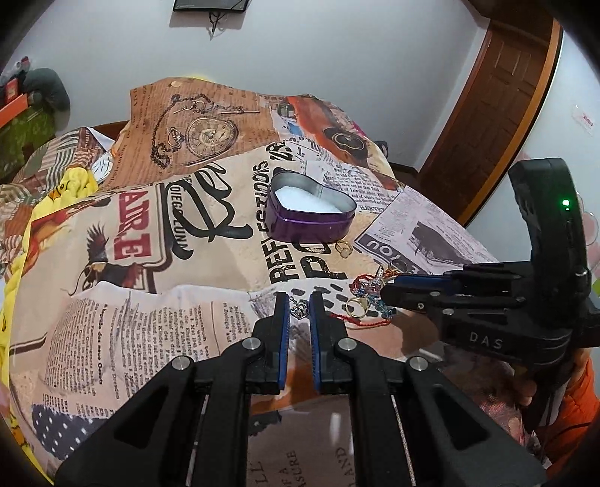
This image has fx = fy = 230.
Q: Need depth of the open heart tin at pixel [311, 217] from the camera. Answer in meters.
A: Maybe 0.208 m.
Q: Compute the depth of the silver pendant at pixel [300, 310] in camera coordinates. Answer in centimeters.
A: 15.7 cm or so.
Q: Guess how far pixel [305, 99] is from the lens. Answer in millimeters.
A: Depth: 725 mm.
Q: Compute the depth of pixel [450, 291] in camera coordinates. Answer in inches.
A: It's about 5.8 in away.
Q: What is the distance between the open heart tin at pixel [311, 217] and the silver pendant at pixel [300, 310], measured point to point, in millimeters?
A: Roughly 87 mm.
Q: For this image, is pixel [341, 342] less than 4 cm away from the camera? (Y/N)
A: N.
